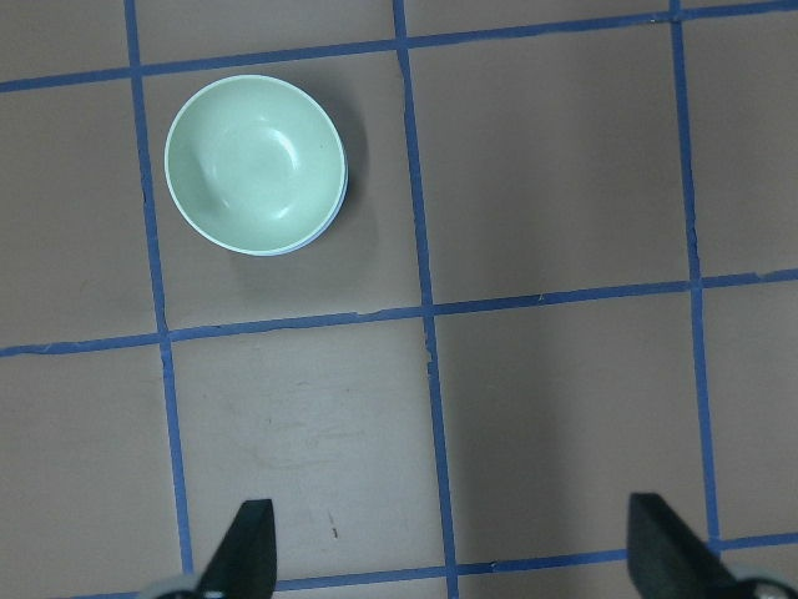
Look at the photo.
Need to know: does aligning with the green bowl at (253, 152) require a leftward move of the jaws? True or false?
true
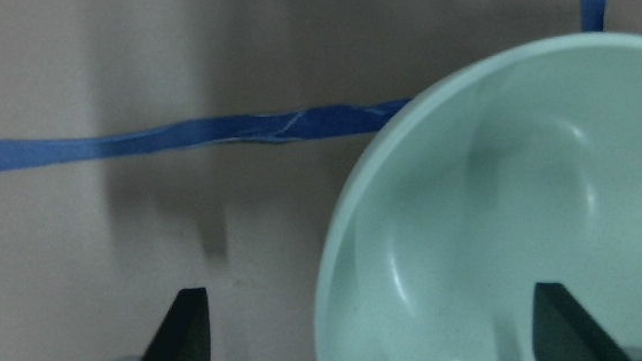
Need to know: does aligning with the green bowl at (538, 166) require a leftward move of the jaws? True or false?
false
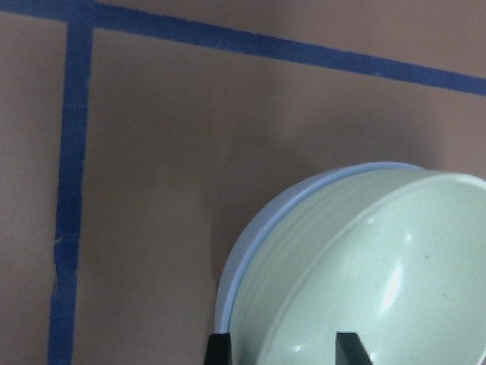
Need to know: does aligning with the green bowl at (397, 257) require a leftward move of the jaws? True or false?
false
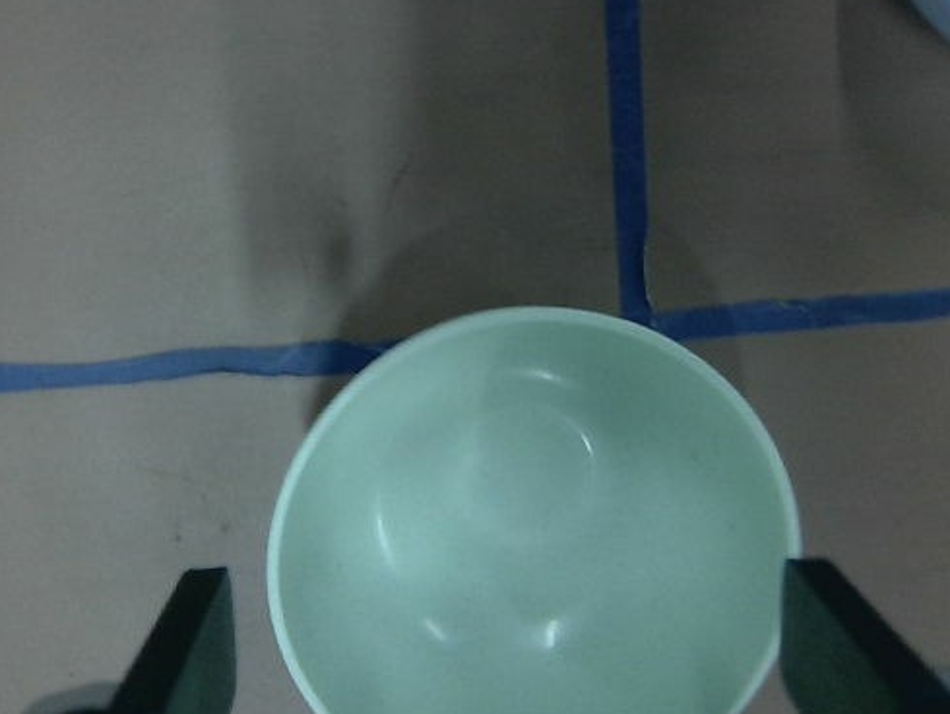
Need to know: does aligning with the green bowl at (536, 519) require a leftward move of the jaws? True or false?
false
